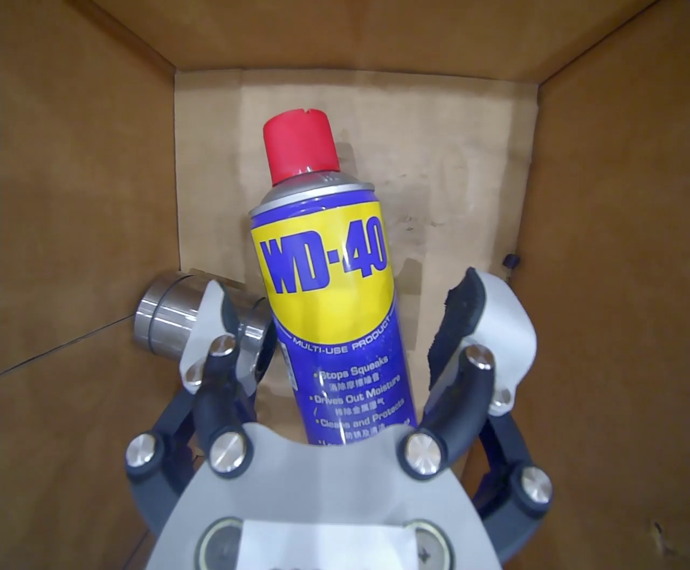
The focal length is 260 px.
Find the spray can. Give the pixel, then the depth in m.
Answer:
(328,255), 0.102 m

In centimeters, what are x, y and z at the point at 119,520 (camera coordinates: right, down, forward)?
(-12.2, 13.9, 13.8)

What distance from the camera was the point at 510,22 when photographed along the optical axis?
3.64 inches

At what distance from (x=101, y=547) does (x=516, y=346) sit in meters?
0.223

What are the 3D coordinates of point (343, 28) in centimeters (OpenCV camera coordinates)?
(0.5, -11.3, 10.8)

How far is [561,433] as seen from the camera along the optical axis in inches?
4.29

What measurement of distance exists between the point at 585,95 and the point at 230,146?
18.6cm

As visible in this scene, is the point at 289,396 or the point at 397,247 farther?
the point at 289,396

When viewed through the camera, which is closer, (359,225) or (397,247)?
(359,225)

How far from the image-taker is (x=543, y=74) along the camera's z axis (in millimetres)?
122

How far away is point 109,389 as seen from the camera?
13.1cm

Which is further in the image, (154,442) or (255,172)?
(255,172)

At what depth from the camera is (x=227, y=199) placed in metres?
0.163

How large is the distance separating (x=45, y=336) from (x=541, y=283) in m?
0.231

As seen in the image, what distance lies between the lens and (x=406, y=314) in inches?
6.70

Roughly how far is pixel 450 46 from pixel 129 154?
16.8cm

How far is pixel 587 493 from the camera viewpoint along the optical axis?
9.0cm

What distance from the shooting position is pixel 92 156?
109 millimetres

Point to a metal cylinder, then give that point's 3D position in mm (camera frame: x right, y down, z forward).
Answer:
[162, 317], at (-91, 20, 139)
